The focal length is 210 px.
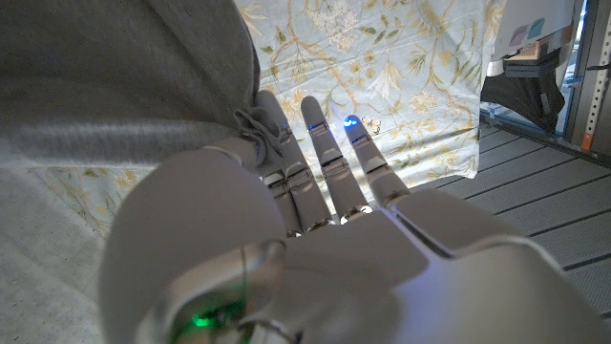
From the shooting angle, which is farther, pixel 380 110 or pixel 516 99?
pixel 516 99

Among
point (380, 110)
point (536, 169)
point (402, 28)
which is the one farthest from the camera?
point (536, 169)

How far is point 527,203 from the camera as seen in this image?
134.5cm

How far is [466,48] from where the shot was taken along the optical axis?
0.653 meters

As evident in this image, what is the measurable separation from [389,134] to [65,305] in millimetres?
1310

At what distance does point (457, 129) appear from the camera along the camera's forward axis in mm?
765

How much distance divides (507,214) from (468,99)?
108.6 centimetres

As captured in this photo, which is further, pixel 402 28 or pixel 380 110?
pixel 380 110

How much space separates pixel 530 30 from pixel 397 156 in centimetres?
132.7

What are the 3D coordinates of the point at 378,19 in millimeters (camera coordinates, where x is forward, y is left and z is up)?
(612, -224, 418)

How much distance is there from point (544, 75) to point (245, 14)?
194.1 centimetres

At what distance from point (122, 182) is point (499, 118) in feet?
8.604

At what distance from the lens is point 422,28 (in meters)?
0.626

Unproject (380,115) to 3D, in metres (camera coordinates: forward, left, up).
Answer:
(0.732, -0.275, 0.197)

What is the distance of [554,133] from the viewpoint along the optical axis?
149.9 centimetres

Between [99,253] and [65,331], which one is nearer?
[65,331]

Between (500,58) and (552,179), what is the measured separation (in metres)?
0.783

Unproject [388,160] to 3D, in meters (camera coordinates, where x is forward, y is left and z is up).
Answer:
(0.806, -0.331, 0.061)

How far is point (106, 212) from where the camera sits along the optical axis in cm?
87.2

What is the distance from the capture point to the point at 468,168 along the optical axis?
32.92 inches

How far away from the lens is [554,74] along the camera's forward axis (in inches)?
54.37

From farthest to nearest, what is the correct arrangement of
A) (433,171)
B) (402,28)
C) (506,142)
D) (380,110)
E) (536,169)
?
1. (506,142)
2. (536,169)
3. (433,171)
4. (380,110)
5. (402,28)

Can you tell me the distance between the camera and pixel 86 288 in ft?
2.792
